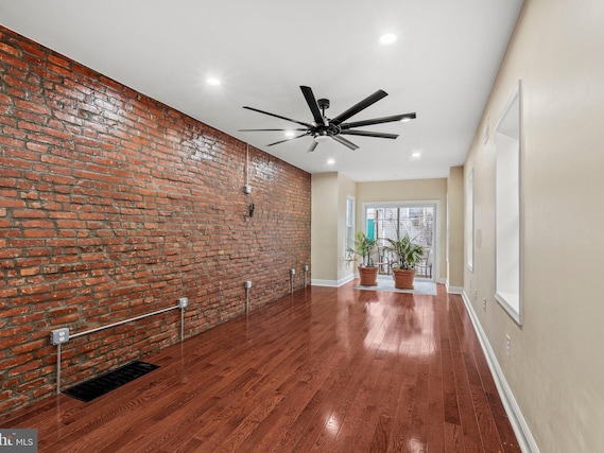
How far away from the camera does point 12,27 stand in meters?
2.23

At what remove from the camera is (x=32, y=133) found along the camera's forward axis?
237cm

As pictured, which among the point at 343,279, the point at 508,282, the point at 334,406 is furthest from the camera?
the point at 343,279

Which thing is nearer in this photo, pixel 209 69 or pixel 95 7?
pixel 95 7

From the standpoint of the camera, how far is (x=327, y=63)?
2.64 m

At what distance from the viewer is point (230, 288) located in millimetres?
4622

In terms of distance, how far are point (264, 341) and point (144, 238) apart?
5.75 ft

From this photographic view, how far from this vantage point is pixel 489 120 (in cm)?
323

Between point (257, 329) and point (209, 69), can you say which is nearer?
point (209, 69)

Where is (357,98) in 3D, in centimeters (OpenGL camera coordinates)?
(57, 133, -329)

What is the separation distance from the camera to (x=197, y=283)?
13.1 feet

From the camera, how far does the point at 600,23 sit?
1101 mm

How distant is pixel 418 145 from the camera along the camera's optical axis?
5010 mm

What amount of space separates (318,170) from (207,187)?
343 cm

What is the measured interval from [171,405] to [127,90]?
9.39 ft

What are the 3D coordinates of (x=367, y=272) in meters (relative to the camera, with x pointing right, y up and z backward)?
(1.52, -1.06, -7.35)

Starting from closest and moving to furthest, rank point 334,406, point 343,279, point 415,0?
point 415,0 → point 334,406 → point 343,279

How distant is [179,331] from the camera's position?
12.2 feet

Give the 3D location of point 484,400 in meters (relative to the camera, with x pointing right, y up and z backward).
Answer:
(1.39, -1.32, -2.41)

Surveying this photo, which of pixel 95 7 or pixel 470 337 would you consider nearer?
pixel 95 7

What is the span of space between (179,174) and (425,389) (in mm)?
3294

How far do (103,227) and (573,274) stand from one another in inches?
129

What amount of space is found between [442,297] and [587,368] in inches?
208
